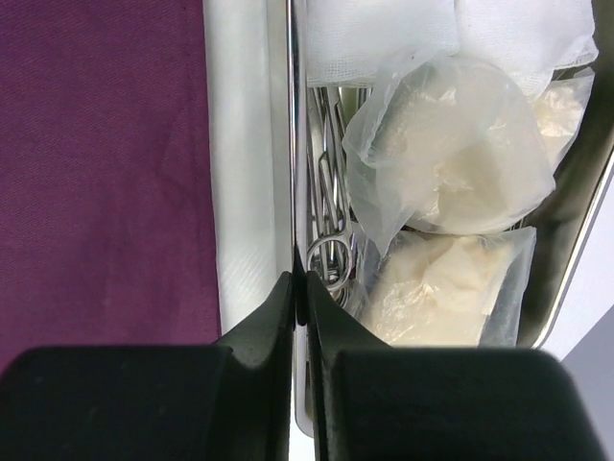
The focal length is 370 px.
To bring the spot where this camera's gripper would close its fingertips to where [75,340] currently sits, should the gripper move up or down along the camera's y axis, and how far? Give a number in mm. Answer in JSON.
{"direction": "down", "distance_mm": 26}

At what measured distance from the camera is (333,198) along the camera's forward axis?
156mm

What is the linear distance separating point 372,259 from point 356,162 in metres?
0.048

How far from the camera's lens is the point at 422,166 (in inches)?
5.77

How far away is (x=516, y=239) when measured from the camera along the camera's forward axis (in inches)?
7.02

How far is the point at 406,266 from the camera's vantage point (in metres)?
0.168

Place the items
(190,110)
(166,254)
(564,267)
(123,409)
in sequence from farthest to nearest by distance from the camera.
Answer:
(564,267), (166,254), (190,110), (123,409)

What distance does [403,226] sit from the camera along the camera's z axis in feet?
0.557

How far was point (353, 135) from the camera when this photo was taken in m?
0.144

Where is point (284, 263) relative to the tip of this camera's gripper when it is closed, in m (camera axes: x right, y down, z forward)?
(-0.008, -0.004, 0.027)

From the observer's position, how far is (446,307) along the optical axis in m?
0.170

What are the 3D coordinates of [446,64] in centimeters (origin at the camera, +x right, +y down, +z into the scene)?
(5.4, -6.1, 13.7)

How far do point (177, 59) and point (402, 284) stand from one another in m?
0.128

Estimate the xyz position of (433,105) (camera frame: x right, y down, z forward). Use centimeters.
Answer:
(4.9, -4.6, 13.9)

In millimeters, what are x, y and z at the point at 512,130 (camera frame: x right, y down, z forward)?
(84, -39, 147)

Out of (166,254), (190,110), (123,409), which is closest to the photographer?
(123,409)

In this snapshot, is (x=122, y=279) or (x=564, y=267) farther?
(x=564, y=267)

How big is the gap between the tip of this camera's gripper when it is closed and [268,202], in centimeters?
3.6

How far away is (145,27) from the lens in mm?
116

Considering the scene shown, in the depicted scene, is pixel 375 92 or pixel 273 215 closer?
pixel 375 92

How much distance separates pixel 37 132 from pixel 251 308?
112 millimetres

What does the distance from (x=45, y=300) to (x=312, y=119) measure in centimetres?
12.5

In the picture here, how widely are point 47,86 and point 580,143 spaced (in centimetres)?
23.1

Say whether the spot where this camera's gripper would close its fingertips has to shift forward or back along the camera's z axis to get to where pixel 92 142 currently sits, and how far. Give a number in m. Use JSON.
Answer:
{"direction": "back", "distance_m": 0.025}

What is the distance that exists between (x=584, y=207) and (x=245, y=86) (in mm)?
182

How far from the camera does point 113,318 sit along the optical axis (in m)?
0.156
